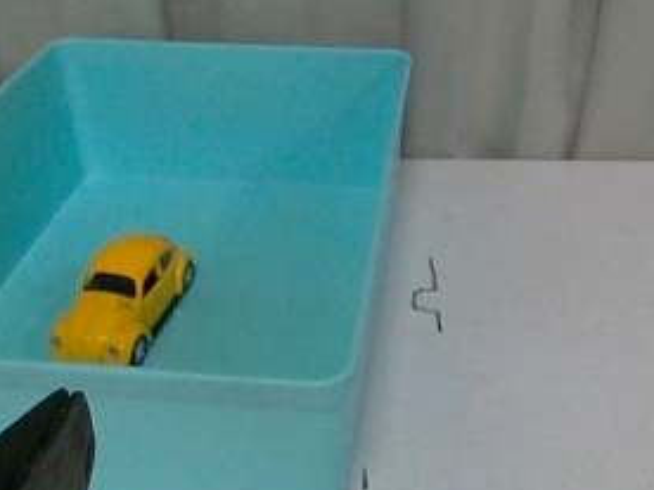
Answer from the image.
| estimated depth of the spot at pixel (311, 294) | 21.5in |
| estimated depth of the spot at pixel (95, 280) | 18.9in |
| estimated depth of the spot at pixel (79, 233) | 23.8in |
| estimated depth of the spot at pixel (513, 129) | 25.0in |
